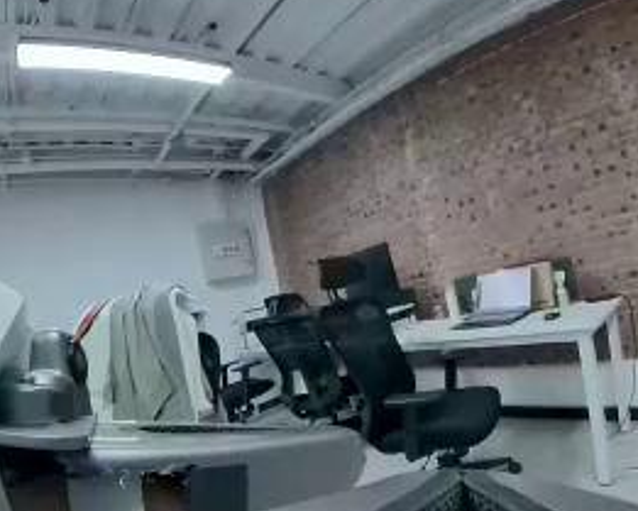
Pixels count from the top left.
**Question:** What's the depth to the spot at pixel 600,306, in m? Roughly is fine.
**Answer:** 1.34

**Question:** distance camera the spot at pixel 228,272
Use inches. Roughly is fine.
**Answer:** 183

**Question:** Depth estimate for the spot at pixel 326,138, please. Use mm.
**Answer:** 3599

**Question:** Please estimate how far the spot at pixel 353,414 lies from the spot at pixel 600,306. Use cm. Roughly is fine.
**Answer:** 193

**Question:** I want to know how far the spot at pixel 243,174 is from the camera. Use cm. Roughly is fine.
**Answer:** 502

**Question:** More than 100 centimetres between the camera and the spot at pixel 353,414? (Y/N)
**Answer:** Y

